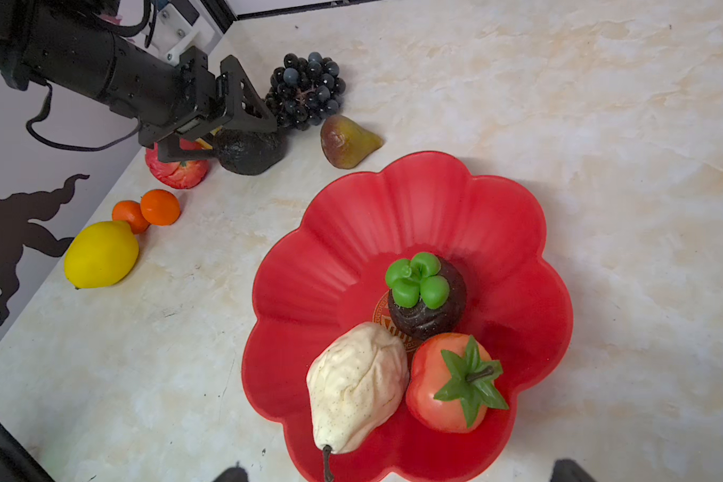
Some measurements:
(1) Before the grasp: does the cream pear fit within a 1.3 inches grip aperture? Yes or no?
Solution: no
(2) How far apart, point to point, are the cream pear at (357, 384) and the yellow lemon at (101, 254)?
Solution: ~15.8 inches
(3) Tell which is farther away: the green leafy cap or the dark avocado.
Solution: the dark avocado
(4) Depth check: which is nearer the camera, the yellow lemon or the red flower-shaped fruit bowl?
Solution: the red flower-shaped fruit bowl
